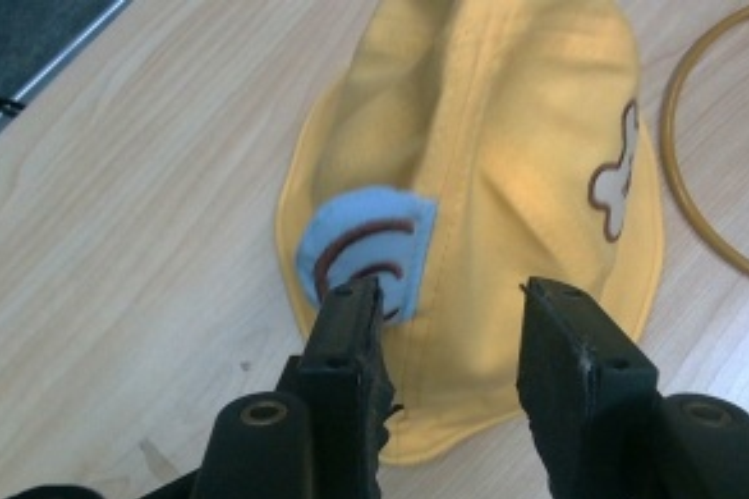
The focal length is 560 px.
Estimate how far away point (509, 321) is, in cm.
18.8
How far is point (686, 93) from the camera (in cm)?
27.5
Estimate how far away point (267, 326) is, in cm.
27.8
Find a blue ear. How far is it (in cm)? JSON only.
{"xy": [369, 229], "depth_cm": 16.2}
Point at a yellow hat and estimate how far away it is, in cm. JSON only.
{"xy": [471, 185], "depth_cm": 16.6}
